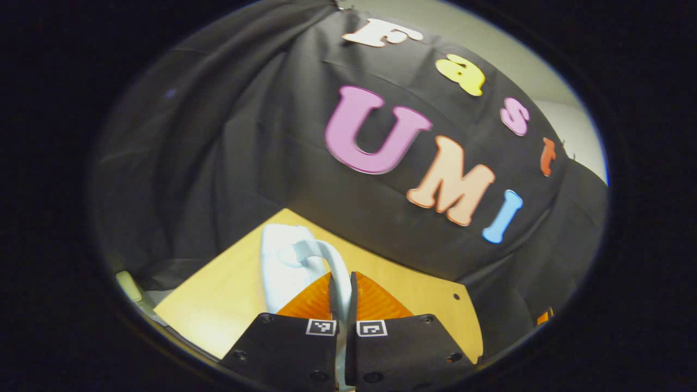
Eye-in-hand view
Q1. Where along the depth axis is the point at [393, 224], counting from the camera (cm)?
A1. 66.2 centimeters.

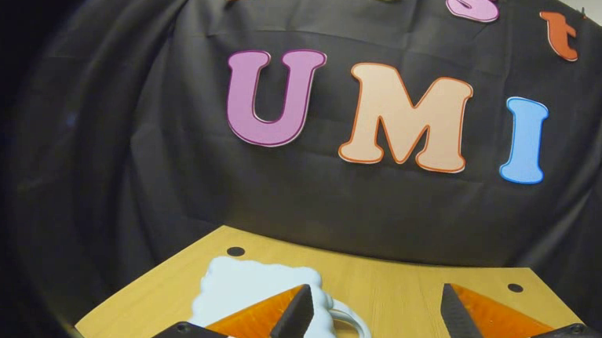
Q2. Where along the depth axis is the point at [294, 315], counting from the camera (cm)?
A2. 11.0 centimeters.

